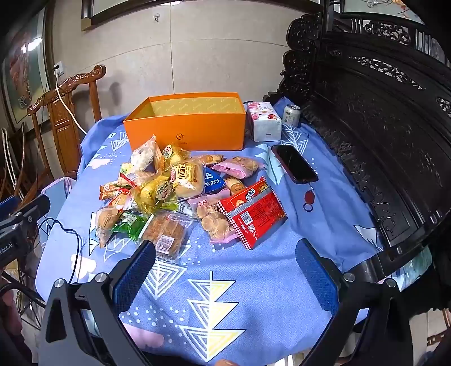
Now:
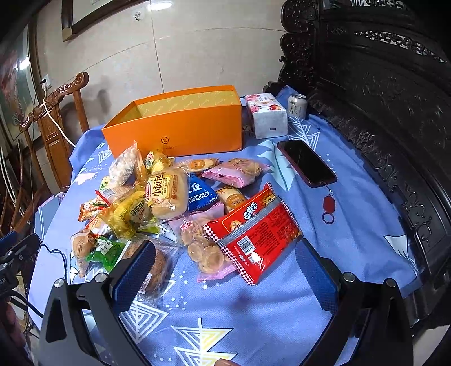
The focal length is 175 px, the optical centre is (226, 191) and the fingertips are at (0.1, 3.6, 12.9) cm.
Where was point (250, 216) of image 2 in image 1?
[249, 198]
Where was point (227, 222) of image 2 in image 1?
[233, 201]
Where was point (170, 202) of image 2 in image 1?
[192, 184]
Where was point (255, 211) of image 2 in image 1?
[253, 195]
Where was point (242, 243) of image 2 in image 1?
[244, 216]
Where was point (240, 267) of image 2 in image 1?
[241, 235]
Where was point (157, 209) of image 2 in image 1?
[182, 189]
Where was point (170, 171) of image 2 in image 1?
[190, 162]
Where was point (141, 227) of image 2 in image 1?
[162, 204]
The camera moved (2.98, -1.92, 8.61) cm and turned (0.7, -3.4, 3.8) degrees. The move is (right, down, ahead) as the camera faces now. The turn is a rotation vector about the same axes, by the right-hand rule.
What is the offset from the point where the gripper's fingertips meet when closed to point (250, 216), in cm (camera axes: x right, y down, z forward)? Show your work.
Match in image 1: (249, 198)
Lens distortion: small
Corrected for the turn = (249, 198) rotated by (-0.7, 3.4, -3.8) degrees = (260, 198)
Parallax in y = 198 - 216 = -18 px
Pixels from centre = 198 - 191 = 7 px
Depth = (focal length · move down - pixels from centre · move ahead) / parallax = (175 · (-1.92) - 7 · 8.61) / (-18) = (-336 - 60.27) / (-18) = -396.27 / (-18) = 22.0 cm
Right of the camera = (x - centre x) · depth / focal length = (250 - 226) · 22.0 / 175 = 3.0 cm
Down from the camera = (y - centre y) · depth / focal length = (216 - 191) · 22.0 / 175 = 3.1 cm
From the fingertips = (right, down, depth) - fingertips = (3.0, 3.1, 22.0) - (0.1, 3.6, 12.9) = (2.9, -0.5, 9.1) cm
Would closing now pinch that exact spot? no
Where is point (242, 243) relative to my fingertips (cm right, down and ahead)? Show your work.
Match in image 1: (244, 216)
Lens distortion: too large to triangulate
Estimated depth ≈ 19.7 cm
Right of the camera ≈ 1.9 cm
Down from the camera ≈ 6.1 cm
From the fingertips = (right, down, depth) - fingertips = (1.9, 6.1, 19.7) - (0.1, 3.6, 12.9) = (1.8, 2.5, 6.8) cm
Would closing now pinch that exact spot? no
